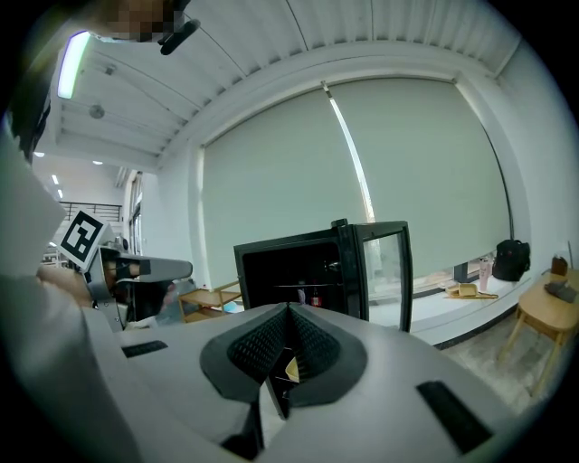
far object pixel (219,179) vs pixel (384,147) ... pixel (219,179)
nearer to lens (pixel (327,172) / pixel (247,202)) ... pixel (327,172)
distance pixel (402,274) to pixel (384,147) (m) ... 1.01
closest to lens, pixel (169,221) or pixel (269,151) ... pixel (269,151)
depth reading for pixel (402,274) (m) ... 0.43
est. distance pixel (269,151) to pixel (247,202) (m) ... 0.55
